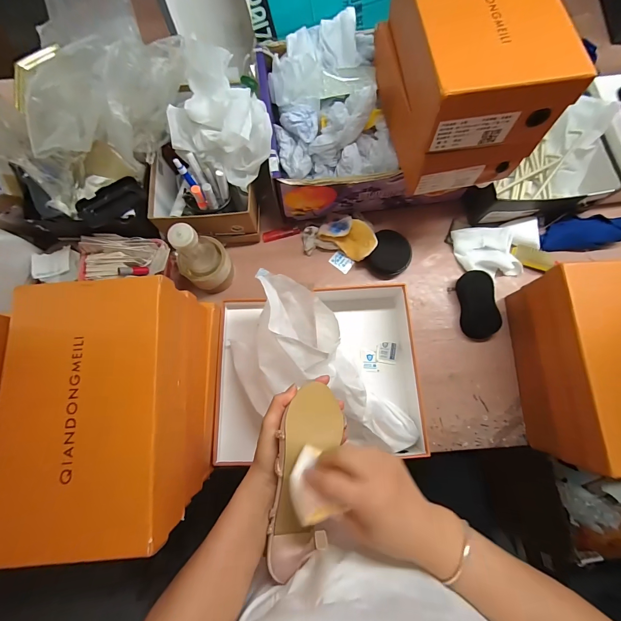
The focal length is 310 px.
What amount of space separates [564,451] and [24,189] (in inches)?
39.41

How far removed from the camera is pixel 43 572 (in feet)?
3.82

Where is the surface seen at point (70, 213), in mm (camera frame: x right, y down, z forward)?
(-426, -171, 554)

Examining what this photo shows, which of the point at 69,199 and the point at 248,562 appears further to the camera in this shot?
the point at 69,199

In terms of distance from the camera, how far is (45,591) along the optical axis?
3.782 feet

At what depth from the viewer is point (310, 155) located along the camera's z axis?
23.70 inches

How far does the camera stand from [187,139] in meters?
0.54

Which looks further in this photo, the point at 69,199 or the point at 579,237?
the point at 579,237

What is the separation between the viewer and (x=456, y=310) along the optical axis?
630 millimetres

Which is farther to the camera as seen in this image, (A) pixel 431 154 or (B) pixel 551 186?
(B) pixel 551 186

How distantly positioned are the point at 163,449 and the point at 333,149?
543 millimetres

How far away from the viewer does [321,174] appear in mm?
604

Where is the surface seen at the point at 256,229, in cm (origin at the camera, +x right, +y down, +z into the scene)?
(-10.7, -16.0, 61.9)

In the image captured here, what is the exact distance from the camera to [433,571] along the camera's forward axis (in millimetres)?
284

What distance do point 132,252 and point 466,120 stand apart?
0.59 meters

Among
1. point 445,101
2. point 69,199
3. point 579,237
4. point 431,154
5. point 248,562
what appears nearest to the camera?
point 248,562

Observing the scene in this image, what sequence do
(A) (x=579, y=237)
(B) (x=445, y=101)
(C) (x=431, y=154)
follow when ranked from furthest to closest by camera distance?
(A) (x=579, y=237) > (C) (x=431, y=154) > (B) (x=445, y=101)

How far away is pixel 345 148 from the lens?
1.840 ft

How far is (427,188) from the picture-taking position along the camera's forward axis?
50.6cm

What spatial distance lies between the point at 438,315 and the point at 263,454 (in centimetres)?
44.0

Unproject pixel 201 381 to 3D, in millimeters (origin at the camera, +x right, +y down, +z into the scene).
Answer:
(-169, 110, 485)

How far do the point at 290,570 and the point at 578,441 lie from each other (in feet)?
1.39

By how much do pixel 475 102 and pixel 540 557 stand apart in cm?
138.5
